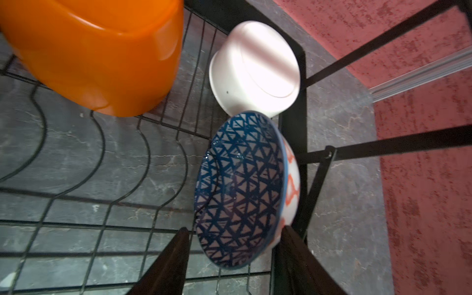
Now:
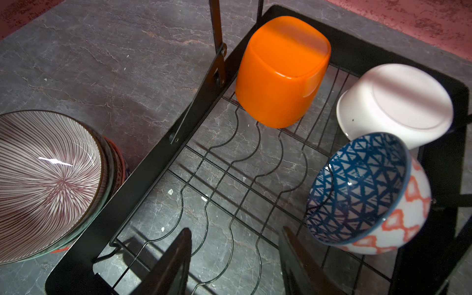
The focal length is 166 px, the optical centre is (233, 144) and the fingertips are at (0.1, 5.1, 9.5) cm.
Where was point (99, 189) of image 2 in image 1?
out of view
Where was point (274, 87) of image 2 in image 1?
[96, 48]
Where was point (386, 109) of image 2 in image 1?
[255, 77]
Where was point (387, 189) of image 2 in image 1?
[264, 164]
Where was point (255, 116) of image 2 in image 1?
[82, 100]
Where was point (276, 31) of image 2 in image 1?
out of view
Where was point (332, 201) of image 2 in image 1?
[221, 187]
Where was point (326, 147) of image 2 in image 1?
[205, 124]
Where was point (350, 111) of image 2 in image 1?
[223, 81]
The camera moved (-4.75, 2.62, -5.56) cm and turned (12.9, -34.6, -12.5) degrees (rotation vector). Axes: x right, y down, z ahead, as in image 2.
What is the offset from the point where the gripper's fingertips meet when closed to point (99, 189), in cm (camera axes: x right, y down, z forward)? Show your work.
Match in image 1: out of view, so can't triangulate
Depth by eye: about 14.1 cm
Right of the camera: about -11.4 cm
Down from the camera: about 3.6 cm
Offset = (right, down, depth) - fingertips = (-11.4, 3.6, 14.1) - (0.1, 5.1, 9.5) = (-11.5, -1.5, 4.6) cm
If I closed now, would that point be between the fingertips? no
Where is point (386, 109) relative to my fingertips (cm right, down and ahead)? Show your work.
Match in image 1: (255, 77)
Lens distortion: small, but non-square pixels can throw off triangulation
Depth by eye: about 18.6 cm
Right of the camera: about 17.3 cm
Down from the camera: about -3.7 cm
Offset = (right, down, depth) - fingertips = (17.3, -3.7, 18.6) - (0.1, 5.1, 9.5) = (17.2, -8.8, 9.1) cm
If I closed now, would that point be between the fingertips? no
